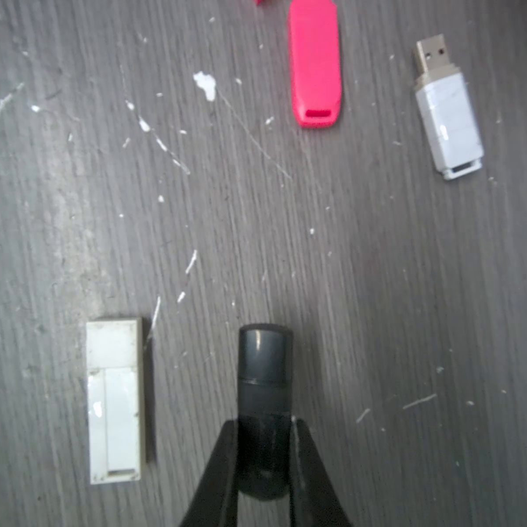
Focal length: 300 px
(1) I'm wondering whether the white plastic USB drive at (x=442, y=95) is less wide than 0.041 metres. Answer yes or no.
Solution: Yes.
